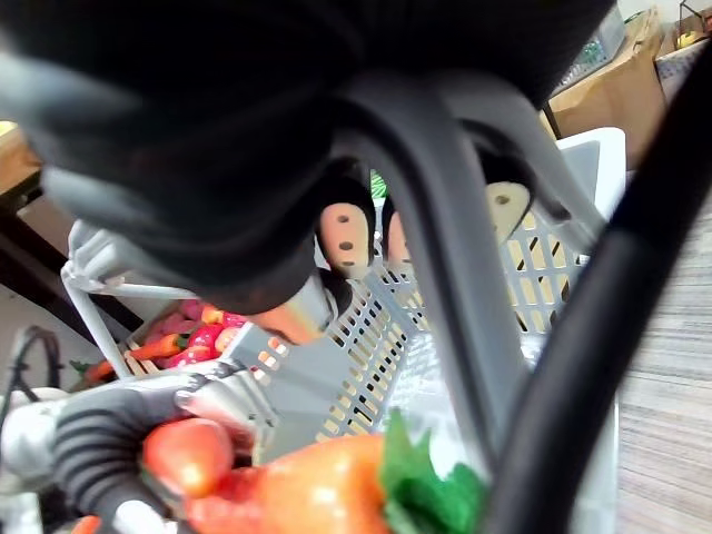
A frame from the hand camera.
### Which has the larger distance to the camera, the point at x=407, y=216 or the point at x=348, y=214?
The point at x=348, y=214.

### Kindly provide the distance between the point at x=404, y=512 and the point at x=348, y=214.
100 mm.

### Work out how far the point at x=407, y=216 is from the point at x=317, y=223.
32 mm.

